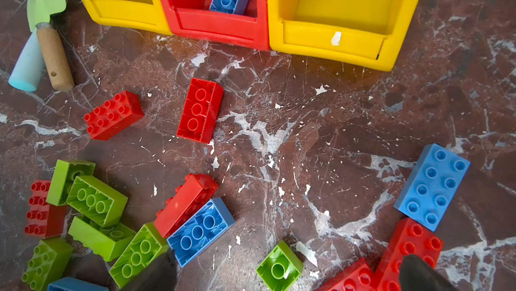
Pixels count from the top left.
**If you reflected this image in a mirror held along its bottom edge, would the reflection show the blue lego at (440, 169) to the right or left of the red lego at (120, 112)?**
right

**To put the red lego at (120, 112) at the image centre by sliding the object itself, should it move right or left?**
right

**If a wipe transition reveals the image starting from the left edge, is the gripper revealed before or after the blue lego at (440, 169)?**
before

